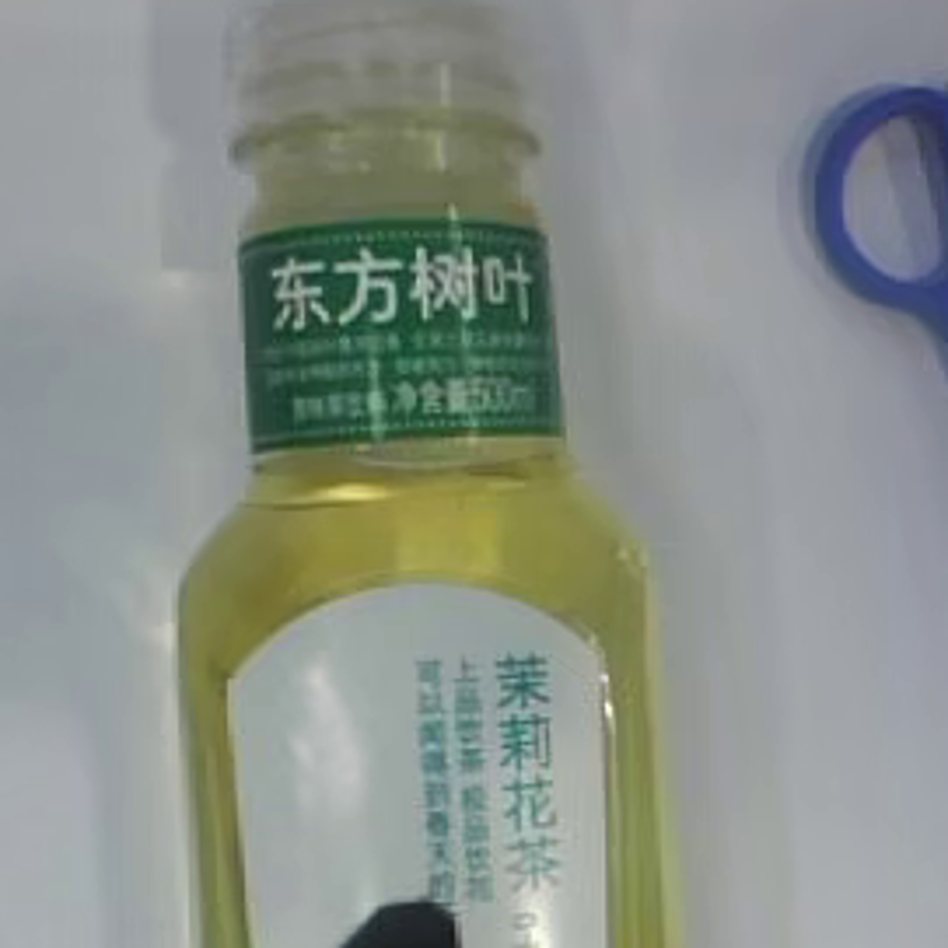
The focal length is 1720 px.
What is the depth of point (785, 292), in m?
0.270
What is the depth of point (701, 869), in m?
0.270
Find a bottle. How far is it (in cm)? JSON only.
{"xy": [414, 620], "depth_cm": 20.1}
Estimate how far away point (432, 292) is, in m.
0.212
